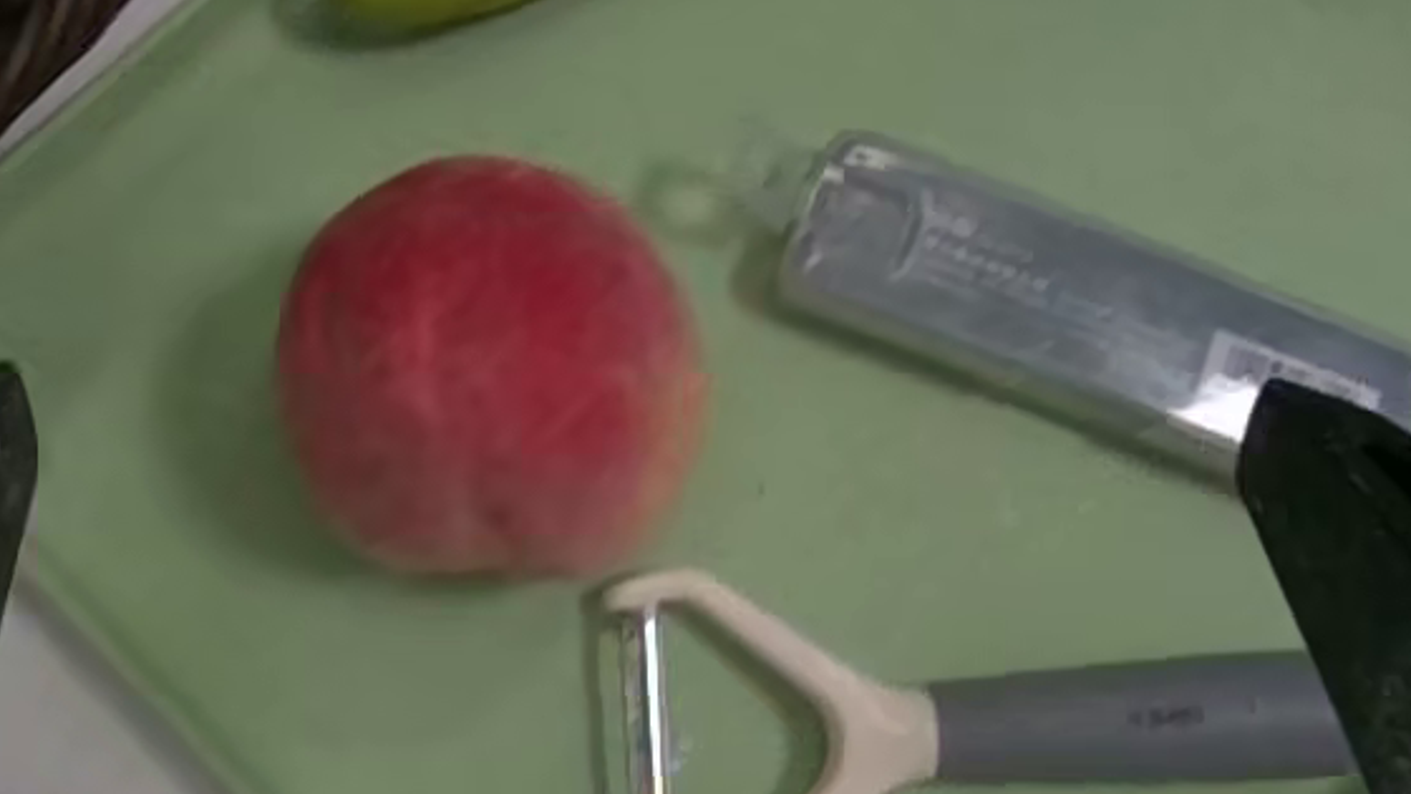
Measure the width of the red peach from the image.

68 millimeters.

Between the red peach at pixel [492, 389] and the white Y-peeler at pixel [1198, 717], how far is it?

145 millimeters.

